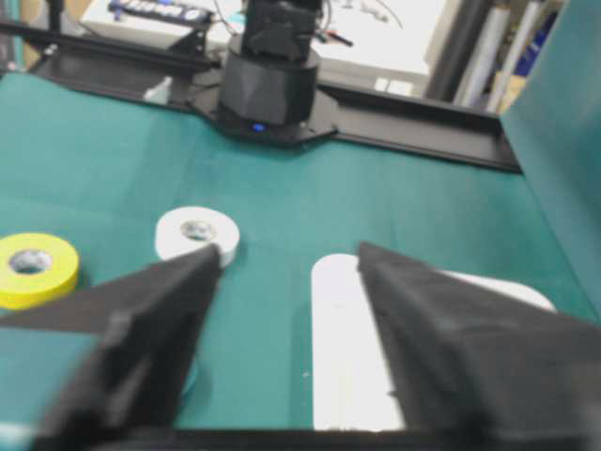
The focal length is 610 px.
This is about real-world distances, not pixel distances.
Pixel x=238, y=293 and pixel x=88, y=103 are 14.9in apart.
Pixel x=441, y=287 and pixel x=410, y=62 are 53.4in apart.
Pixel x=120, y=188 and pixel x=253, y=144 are 7.8in apart.
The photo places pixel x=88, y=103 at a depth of 30.4in.
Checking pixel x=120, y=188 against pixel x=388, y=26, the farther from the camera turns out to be pixel x=388, y=26.
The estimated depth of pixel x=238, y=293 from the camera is 21.4in.
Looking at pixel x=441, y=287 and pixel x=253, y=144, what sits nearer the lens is pixel x=441, y=287.
